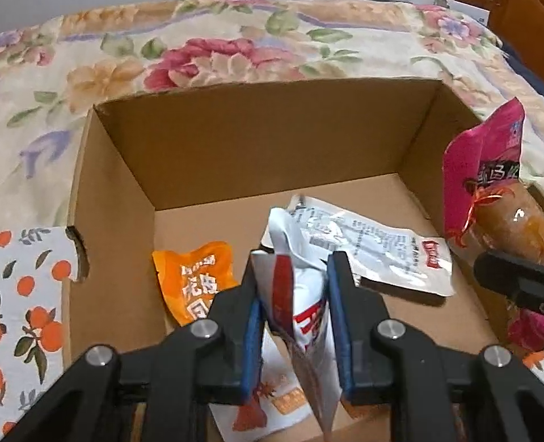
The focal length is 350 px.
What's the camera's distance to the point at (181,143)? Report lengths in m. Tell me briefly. The camera sees the point at (181,143) at a depth of 0.268 meters.
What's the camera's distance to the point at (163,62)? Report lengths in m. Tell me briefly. The camera sees the point at (163,62) at a depth of 0.539 meters.
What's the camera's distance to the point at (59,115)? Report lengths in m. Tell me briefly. The camera sees the point at (59,115) at a depth of 0.442 meters.
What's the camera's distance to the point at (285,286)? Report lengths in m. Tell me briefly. The camera sees the point at (285,286) at a depth of 0.092 meters.
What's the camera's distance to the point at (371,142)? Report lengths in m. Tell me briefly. The camera sees the point at (371,142) at a depth of 0.324 meters.
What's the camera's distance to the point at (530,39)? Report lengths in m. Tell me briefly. The camera sees the point at (530,39) at a depth of 1.030 meters.
